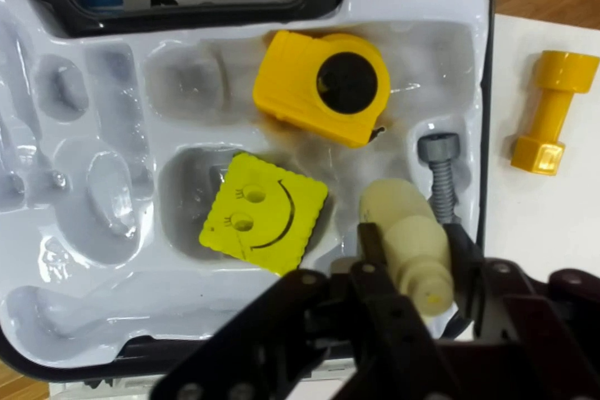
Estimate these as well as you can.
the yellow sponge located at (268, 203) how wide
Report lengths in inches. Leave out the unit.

1.9

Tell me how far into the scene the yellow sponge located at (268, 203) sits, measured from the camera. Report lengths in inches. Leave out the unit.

7.8

